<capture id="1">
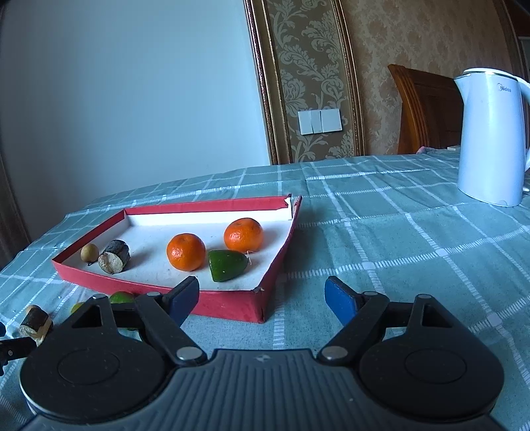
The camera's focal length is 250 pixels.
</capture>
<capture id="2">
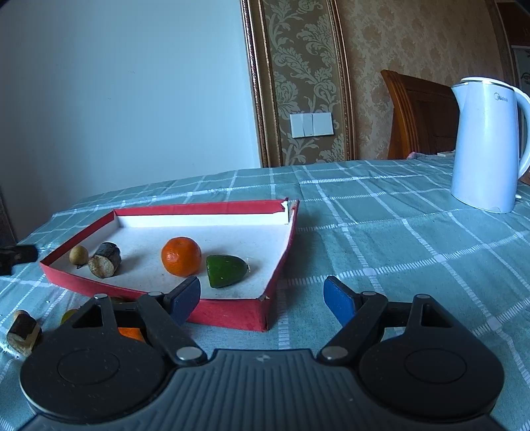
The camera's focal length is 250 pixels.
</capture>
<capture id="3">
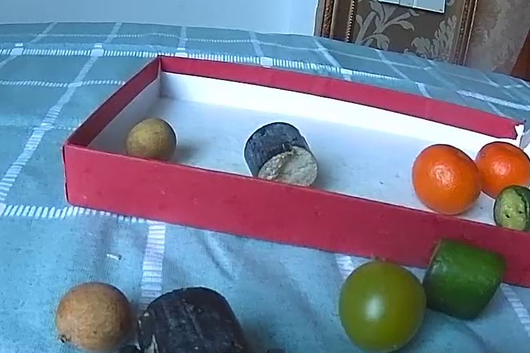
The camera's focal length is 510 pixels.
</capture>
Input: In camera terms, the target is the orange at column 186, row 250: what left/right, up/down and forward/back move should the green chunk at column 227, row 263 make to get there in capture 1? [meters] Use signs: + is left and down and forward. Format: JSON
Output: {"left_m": 0.047, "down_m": -0.010, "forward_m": 0.018}
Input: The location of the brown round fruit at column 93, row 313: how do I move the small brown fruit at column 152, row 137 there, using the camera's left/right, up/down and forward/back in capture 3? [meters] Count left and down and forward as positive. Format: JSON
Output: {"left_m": 0.009, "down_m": 0.080, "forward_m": -0.107}
